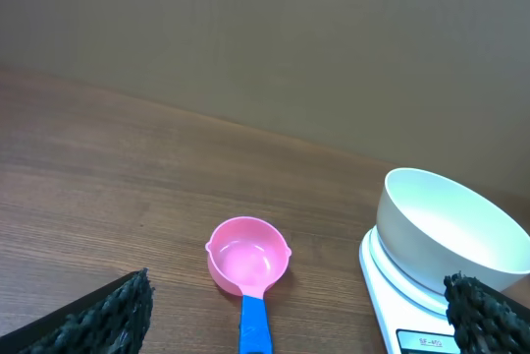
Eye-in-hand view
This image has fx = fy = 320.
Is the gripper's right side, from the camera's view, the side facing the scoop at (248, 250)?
no
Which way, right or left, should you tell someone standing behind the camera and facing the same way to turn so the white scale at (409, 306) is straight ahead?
right
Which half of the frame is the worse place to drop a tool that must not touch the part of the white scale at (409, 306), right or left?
right
